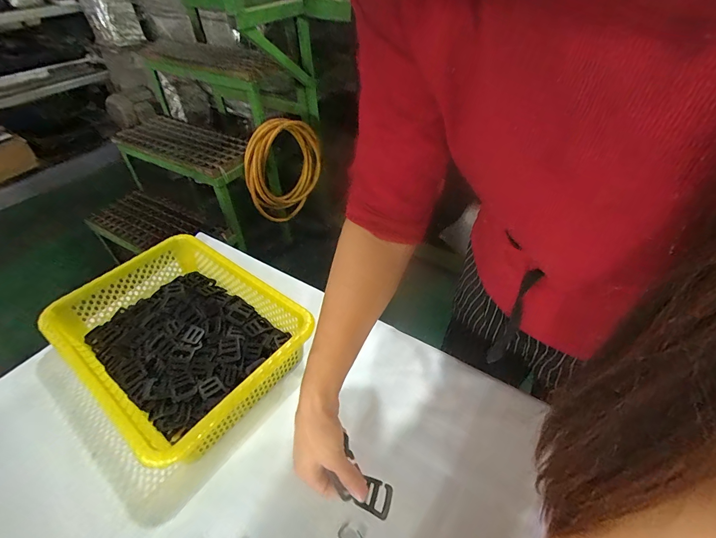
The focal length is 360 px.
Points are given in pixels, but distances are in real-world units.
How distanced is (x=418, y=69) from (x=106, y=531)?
1.847ft

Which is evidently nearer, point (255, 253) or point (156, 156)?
point (156, 156)

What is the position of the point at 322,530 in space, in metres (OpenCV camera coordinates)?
(-0.040, 0.293, 0.400)

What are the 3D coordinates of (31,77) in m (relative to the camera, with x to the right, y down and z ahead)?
(-1.744, -1.020, 1.906)

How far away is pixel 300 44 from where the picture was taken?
1.304 meters

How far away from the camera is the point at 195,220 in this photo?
1.795 metres

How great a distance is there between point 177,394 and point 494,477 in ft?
1.417

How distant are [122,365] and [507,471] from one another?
549 mm

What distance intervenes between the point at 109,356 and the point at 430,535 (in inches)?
20.19

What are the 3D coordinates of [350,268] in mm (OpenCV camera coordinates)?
(-7, 0, 362)

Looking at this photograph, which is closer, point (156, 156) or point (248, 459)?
point (248, 459)

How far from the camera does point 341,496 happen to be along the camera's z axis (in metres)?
0.376

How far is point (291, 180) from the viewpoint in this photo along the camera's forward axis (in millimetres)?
2457

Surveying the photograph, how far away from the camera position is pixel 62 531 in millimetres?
411

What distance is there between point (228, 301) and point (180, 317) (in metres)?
0.078

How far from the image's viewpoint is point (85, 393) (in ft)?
1.744

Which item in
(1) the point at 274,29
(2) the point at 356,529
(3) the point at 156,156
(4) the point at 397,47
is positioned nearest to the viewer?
(4) the point at 397,47

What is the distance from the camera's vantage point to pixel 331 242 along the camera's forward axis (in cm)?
192.1

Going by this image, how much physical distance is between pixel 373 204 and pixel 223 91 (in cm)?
186.9

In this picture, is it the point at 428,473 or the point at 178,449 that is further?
the point at 428,473

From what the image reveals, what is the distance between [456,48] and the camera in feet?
0.635

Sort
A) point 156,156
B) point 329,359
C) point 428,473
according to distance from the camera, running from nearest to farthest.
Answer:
1. point 329,359
2. point 428,473
3. point 156,156

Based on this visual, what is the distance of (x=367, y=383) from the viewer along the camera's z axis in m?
0.530
